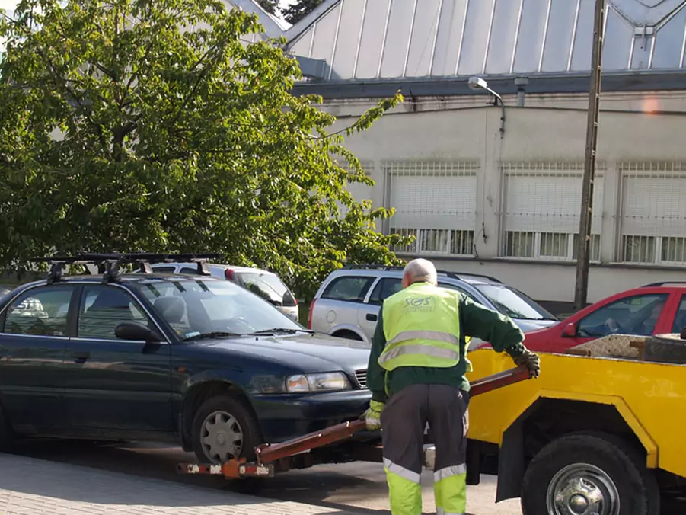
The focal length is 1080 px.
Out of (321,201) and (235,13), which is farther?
(321,201)

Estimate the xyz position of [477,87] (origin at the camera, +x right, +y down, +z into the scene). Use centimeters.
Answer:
(301, -380, 2421)

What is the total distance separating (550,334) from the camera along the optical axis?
38.8 ft

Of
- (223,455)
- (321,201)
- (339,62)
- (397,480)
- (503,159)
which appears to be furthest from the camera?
(339,62)

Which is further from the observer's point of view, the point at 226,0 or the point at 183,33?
the point at 226,0

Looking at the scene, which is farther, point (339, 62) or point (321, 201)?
point (339, 62)

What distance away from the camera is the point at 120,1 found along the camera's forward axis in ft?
59.3

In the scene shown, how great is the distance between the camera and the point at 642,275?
23629 millimetres

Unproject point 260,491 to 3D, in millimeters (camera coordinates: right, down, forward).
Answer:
(-624, 1761, 8134)

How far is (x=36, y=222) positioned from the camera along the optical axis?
1699 cm

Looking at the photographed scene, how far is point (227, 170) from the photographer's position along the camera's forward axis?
55.5ft

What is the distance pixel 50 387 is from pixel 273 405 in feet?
7.49

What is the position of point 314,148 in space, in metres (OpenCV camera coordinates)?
(-0.48, -1.86, 18.54)

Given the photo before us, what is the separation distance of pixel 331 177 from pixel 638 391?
12981mm

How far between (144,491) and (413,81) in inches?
864

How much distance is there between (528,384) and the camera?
653 centimetres

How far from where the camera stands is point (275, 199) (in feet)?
57.7

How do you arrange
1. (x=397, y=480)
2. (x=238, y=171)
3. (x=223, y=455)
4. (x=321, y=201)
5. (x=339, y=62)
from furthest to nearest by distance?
(x=339, y=62)
(x=321, y=201)
(x=238, y=171)
(x=223, y=455)
(x=397, y=480)

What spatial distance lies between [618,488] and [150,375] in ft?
12.6

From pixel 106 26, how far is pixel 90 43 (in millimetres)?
626

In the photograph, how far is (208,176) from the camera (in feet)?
55.5

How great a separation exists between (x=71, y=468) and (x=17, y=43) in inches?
447

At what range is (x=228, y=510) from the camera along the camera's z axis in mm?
7030
